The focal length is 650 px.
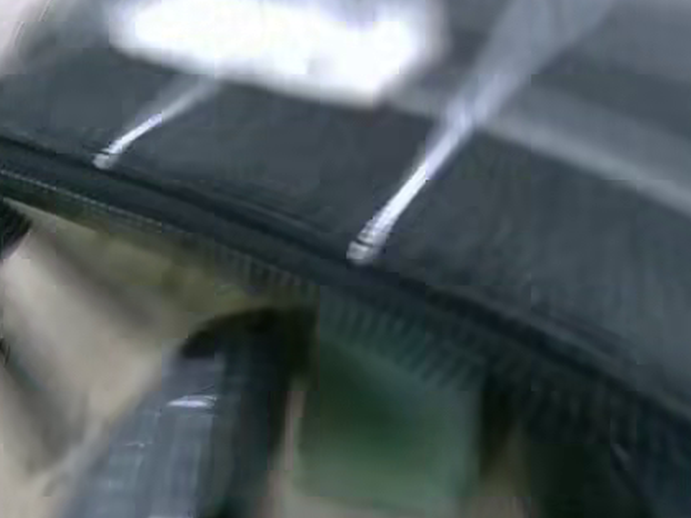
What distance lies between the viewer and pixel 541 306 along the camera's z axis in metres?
0.068

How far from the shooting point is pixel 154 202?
0.076 meters

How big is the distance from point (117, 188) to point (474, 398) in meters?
0.049

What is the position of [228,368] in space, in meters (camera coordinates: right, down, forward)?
(-0.012, 0.012, 0.068)

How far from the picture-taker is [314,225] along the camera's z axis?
7.3 centimetres

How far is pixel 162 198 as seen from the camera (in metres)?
0.076

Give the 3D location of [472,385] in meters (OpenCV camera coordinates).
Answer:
(0.014, 0.014, 0.073)

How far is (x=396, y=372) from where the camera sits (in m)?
0.079

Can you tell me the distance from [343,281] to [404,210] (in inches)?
0.55

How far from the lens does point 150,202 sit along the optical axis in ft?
0.251

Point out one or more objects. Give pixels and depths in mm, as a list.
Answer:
- pale green highlighter (385, 442): 83 mm

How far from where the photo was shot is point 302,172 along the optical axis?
82 mm

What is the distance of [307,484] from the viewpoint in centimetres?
8.7
